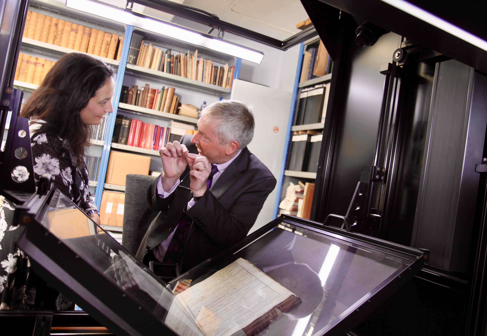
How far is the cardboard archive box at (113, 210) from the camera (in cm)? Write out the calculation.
Edge pixels: (111, 191), (111, 225)
Physical span ≈ 34.6 cm
Span in the image = 225 − 191 = 34 px
Focal length ≈ 330 px
Depth = focal length × physical span / span in the image = 330 × 34.6 / 34 = 335.8 cm
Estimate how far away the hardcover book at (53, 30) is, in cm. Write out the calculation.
Edge pixels: (55, 18), (49, 43)
Physical span ≈ 24.7 cm
Span in the image = √((55 − 49)² + (43 − 18)²) = 26 px
Depth = focal length × physical span / span in the image = 330 × 24.7 / 26 = 313.5 cm
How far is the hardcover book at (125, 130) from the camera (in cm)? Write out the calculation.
Edge pixels: (127, 117), (121, 144)
Physical span ≈ 28.3 cm
Span in the image = √((127 − 121)² + (144 − 117)²) = 28 px
Depth = focal length × physical span / span in the image = 330 × 28.3 / 28 = 333.5 cm
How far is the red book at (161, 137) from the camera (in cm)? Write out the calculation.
Edge pixels: (163, 127), (158, 149)
Physical span ≈ 25.0 cm
Span in the image = √((163 − 158)² + (149 − 127)²) = 23 px
Depth = focal length × physical span / span in the image = 330 × 25.0 / 23 = 358.7 cm
